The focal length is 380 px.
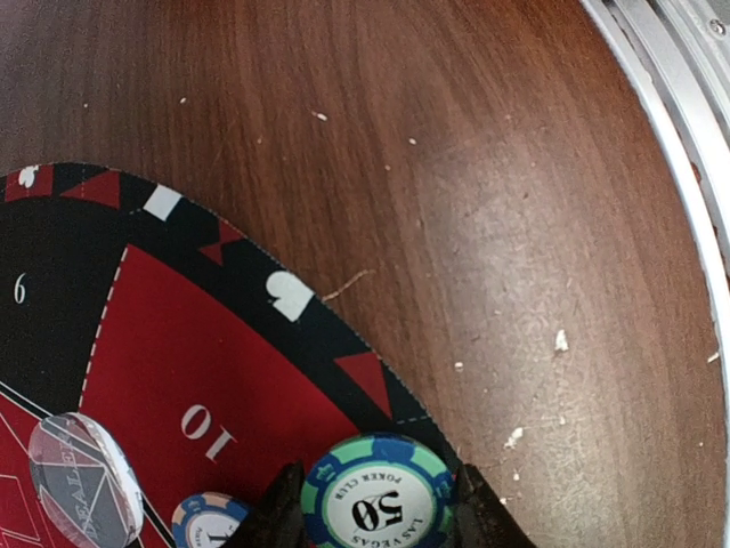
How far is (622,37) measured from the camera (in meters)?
0.114

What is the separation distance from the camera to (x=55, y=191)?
12.3 cm

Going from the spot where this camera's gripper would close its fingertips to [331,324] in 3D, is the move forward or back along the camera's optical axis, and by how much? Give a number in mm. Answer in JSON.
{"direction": "forward", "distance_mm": 17}

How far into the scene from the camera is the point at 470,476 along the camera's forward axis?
84 millimetres

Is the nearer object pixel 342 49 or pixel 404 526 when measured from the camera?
pixel 404 526

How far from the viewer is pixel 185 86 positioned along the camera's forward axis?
0.124m

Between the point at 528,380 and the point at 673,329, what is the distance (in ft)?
0.191

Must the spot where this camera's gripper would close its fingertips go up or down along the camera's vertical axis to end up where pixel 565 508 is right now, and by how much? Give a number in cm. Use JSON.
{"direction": "down", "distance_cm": 2.1}

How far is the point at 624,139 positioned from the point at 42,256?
0.235m

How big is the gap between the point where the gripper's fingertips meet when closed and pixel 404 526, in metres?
0.013

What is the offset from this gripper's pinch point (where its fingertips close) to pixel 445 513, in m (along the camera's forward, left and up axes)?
(-0.008, -0.017, -0.005)

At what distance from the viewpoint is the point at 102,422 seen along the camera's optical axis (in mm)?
113

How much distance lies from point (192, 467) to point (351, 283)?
0.083m

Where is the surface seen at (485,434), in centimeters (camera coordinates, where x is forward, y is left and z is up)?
(10.7, -3.3, -4.5)

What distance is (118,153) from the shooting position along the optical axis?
0.124 meters

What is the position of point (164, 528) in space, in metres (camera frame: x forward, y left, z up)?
(0.108, 0.078, -0.090)

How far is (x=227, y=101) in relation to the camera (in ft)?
0.401

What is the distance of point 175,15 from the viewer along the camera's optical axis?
0.129 metres

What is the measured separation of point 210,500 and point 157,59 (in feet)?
0.564

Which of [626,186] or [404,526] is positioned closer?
[404,526]

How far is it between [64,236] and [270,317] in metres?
0.100

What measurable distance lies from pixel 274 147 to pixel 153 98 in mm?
64

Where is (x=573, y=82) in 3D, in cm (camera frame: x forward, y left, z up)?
(11.4, -7.2, 7.4)

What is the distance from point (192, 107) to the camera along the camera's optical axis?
0.404 feet

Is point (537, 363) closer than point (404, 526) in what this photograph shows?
No
